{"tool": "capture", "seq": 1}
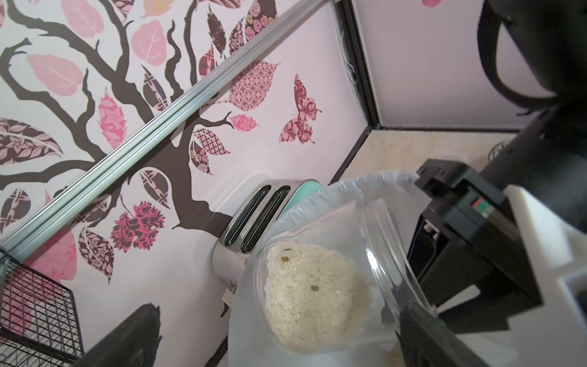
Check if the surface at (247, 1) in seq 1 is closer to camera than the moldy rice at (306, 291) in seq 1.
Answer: No.
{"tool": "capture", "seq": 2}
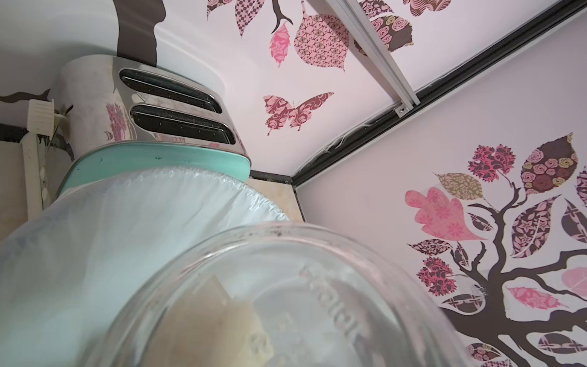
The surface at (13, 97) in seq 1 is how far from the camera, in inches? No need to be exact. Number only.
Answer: 11
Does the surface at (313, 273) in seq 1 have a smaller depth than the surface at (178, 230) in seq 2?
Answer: Yes.
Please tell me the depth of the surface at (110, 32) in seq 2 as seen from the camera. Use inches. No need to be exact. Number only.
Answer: 12
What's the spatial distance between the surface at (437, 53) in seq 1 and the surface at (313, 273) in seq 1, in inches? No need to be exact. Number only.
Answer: 29
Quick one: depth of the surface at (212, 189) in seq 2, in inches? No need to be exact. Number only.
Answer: 8
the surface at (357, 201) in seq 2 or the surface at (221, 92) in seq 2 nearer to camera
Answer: surface at (221, 92) in seq 2
